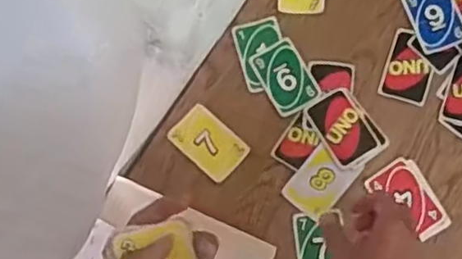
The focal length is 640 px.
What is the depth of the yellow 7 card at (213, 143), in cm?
72.7
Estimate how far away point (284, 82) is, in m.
0.739
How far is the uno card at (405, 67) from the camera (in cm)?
73.7
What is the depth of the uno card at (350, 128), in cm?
72.4
